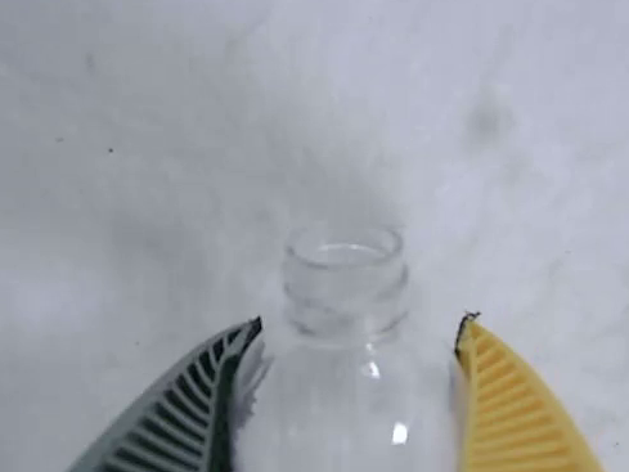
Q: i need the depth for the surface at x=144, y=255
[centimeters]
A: 14.5
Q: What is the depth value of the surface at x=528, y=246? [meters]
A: 0.147
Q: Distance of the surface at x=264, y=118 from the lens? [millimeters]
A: 142
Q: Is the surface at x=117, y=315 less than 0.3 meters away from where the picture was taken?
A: Yes
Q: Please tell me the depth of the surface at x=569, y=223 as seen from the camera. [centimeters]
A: 14.7
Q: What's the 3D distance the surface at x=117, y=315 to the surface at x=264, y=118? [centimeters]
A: 6.1
